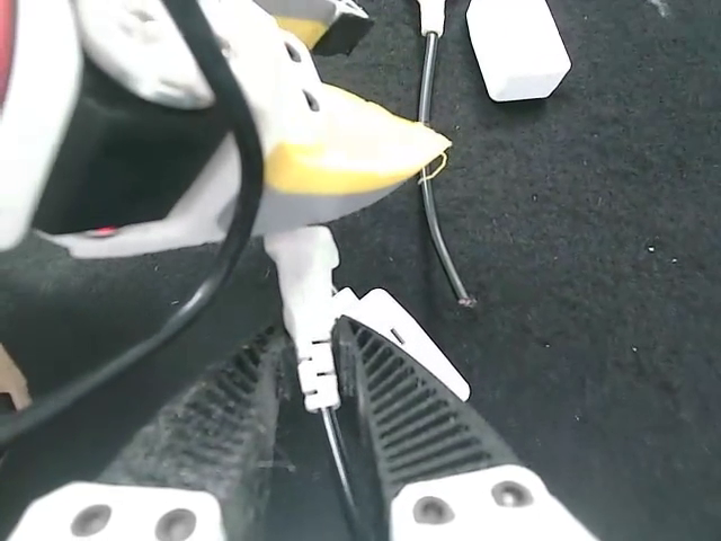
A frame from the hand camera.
Tell me the distance between pixel <501, 152> and pixel <718, 393>.
A) 130 mm B) 73 mm C) 23 mm D) 41 mm
Answer:
A
What is the distance between the camera and pixel <224, 328>?
A) 291 mm B) 187 mm
Answer:
B
Is the white plug near <318, 382> more than 100 mm from where the picture was taken?
A) No B) Yes
Answer:
B
Depth of pixel <602, 203> from the viewer?
A) 2040 mm B) 970 mm C) 461 mm D) 219 mm
Answer:
D
Quick one: depth of pixel <590, 312>?
A) 206 mm B) 387 mm C) 728 mm
Answer:
A
Tell me how far into the scene pixel <718, 393> sits, measured from the camera.
A) 436 mm B) 204 mm
Answer:
B
dist the white plug near <318, 382> to pixel <590, 312>?
A) 131 mm B) 549 mm C) 268 mm
Answer:
A
Where along the depth axis is pixel <79, 499>, counting from the camera?
A) 47 mm B) 30 mm C) 117 mm D) 74 mm
Answer:
D
